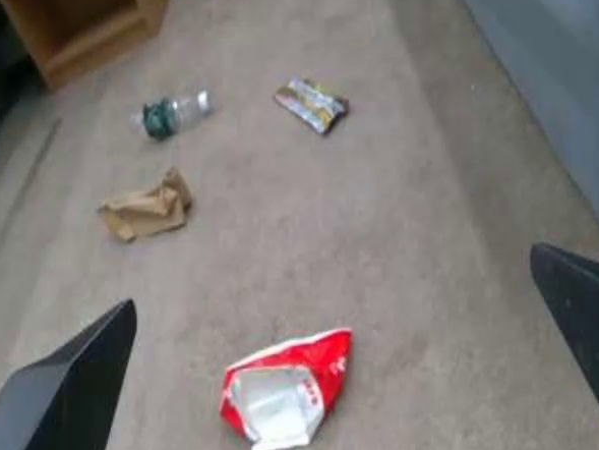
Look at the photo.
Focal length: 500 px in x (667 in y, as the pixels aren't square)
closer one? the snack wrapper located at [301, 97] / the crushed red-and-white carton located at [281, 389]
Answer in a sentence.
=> Checking the snack wrapper located at [301, 97] against the crushed red-and-white carton located at [281, 389], the one with less depth is the crushed red-and-white carton.
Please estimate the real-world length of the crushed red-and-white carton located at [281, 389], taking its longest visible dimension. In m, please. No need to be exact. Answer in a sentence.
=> The estimate for the length of the crushed red-and-white carton located at [281, 389] is 0.14 m.
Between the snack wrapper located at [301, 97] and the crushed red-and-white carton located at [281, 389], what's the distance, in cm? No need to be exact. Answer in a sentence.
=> The vector from the snack wrapper located at [301, 97] to the crushed red-and-white carton located at [281, 389] has a length of 52 cm.
